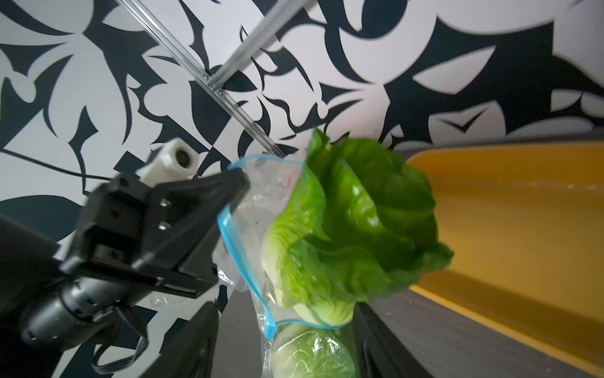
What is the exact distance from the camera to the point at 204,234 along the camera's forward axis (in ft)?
0.486

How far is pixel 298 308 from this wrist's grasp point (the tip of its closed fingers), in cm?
6.7

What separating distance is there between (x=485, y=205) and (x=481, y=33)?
0.248m

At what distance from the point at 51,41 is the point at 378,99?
0.755 meters

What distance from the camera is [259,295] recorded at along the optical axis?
0.156 meters

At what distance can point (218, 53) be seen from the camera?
58.2 centimetres

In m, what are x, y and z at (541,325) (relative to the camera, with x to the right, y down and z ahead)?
(0.307, 0.153, 0.259)

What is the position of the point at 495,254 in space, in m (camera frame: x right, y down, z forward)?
(0.308, 0.088, 0.316)

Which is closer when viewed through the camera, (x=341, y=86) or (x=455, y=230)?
(x=455, y=230)

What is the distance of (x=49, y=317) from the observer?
0.480ft

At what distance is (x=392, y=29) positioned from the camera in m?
0.361

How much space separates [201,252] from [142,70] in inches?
26.08

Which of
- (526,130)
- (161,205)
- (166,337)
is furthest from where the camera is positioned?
(166,337)

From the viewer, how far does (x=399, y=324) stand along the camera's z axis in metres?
0.359

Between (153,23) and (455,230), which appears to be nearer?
(455,230)

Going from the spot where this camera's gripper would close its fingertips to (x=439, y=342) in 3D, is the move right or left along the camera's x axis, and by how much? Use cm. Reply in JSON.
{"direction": "right", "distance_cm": 22.2}

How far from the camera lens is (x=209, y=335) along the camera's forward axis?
8.5cm

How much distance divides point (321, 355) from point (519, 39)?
52.4 centimetres

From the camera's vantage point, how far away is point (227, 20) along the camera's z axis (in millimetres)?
487

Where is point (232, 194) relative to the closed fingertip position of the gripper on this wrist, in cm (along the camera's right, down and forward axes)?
(-4.2, -4.8, 5.6)

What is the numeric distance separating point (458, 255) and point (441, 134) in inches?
10.09

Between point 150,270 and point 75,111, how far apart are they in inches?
24.12

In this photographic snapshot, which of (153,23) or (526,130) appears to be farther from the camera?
(153,23)

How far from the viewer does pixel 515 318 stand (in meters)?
0.274

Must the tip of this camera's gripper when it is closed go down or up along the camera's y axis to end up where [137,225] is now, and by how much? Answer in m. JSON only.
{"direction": "up", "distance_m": 0.027}

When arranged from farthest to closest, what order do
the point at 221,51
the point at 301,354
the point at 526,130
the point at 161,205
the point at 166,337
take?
the point at 166,337
the point at 221,51
the point at 526,130
the point at 301,354
the point at 161,205

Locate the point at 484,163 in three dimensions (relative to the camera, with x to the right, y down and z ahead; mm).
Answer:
(326, -43, 354)
